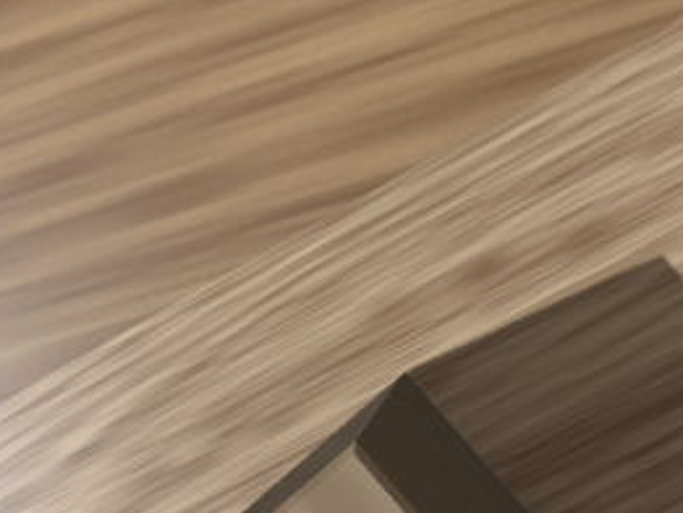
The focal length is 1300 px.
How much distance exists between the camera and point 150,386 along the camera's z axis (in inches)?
5.77

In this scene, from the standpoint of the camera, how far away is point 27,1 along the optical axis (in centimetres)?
14.7

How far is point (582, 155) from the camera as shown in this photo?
136 millimetres

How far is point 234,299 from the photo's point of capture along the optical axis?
0.144 meters

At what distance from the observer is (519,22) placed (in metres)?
0.138

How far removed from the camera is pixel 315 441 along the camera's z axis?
0.144 metres
